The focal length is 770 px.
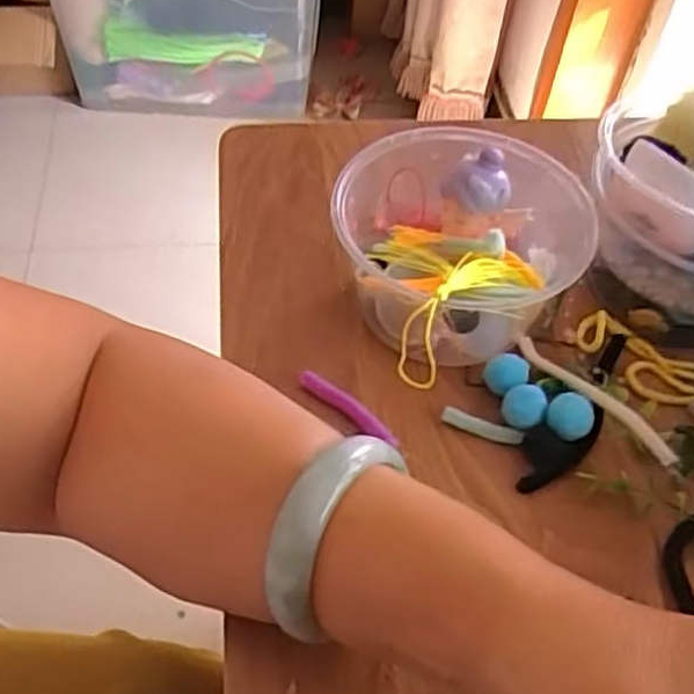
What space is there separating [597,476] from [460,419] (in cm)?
6.2

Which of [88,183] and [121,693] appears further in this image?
[88,183]

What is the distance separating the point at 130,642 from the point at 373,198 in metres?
0.270

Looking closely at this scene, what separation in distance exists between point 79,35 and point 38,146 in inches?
11.71

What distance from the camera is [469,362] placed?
36.3 centimetres

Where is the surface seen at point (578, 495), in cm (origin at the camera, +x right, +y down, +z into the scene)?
(9.7, 6.2, 32.3)

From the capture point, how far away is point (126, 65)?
1.508 m

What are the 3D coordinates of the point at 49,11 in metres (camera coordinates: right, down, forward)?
(-0.546, -0.614, 1.429)

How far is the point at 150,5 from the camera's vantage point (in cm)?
140.2

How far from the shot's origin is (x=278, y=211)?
417 millimetres

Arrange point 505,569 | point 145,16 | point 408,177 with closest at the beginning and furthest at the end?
1. point 505,569
2. point 408,177
3. point 145,16

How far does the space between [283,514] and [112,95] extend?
1502 millimetres

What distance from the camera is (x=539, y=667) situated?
0.191 meters

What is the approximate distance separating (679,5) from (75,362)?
46.98 inches

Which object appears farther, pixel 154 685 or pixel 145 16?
pixel 145 16

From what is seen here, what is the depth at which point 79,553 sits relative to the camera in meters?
0.861

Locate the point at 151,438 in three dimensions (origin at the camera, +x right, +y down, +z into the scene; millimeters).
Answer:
(-69, 32, 268)

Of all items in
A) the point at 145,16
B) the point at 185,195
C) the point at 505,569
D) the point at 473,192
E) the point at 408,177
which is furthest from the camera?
the point at 185,195

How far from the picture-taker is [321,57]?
1838mm

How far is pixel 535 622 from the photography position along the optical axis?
0.653 feet

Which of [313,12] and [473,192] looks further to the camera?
[313,12]

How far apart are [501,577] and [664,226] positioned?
199 mm

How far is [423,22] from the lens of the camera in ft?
4.627
